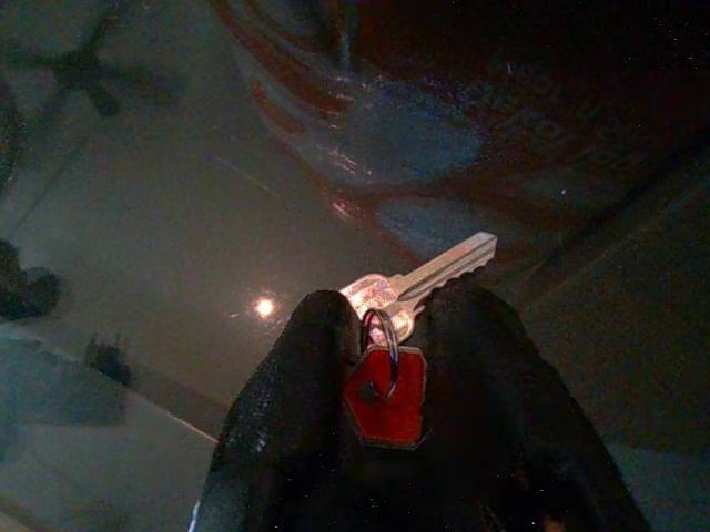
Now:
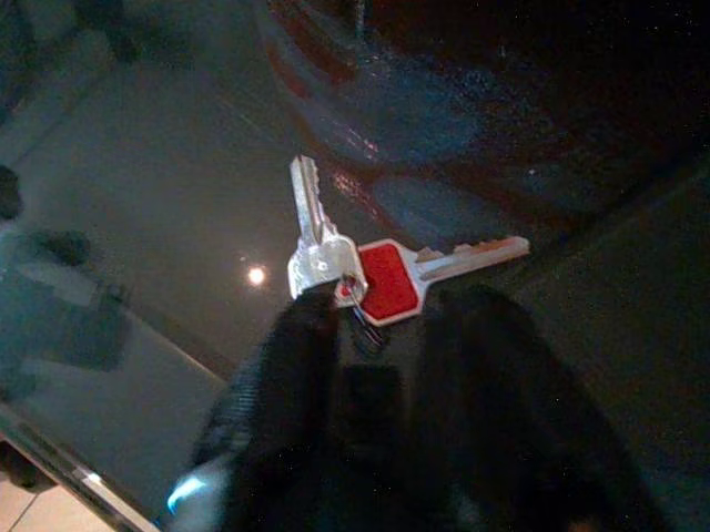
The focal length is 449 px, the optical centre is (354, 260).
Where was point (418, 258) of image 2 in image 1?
moved
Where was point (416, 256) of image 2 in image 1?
moved
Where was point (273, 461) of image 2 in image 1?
on the gripper
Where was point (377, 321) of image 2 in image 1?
moved
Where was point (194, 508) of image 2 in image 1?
on the gripper
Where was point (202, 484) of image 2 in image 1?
on the gripper
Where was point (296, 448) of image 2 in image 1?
on the gripper
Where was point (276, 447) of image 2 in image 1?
on the gripper
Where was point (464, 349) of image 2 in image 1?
on the gripper
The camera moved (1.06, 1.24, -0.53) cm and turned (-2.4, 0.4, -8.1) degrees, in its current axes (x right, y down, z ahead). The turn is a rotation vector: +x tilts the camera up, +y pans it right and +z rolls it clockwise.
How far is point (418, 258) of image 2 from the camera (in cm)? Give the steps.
Same point in image 1: it moved, so can't triangulate
Estimated depth: about 11.9 cm
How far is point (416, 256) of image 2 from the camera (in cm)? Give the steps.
Same point in image 1: it moved, so can't triangulate
Estimated depth: about 11.9 cm
